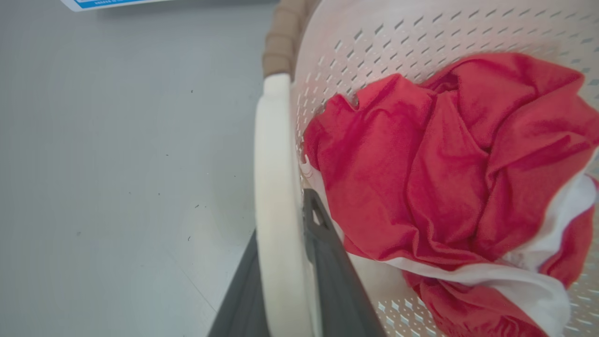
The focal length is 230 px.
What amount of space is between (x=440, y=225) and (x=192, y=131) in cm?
22.4

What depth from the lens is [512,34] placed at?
0.490ft

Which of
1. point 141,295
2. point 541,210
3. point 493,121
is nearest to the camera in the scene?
point 541,210

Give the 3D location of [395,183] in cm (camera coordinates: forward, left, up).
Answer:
(18.2, -7.9, -1.7)

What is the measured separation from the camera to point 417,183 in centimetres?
17.4

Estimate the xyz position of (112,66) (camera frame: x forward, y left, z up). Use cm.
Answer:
(21.9, 18.2, 9.4)

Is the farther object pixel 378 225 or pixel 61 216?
pixel 61 216

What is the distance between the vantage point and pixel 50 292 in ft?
0.667

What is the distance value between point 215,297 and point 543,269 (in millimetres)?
244

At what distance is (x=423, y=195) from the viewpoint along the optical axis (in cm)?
17.1

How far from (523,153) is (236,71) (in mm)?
235

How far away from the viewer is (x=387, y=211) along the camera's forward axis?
0.178 m

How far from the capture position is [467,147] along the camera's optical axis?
158 millimetres

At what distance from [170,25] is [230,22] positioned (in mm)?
60

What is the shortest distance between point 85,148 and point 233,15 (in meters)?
0.193

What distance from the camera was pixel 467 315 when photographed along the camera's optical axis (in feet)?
0.434

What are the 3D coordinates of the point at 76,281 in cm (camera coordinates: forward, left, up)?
(20.5, 20.8, -11.2)

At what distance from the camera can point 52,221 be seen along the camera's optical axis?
0.682 ft

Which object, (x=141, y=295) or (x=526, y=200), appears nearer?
(x=526, y=200)

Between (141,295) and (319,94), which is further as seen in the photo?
(141,295)

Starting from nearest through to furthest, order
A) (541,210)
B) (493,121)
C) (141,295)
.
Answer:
(541,210), (493,121), (141,295)

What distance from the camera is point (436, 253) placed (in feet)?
0.528

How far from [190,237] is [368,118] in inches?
7.59
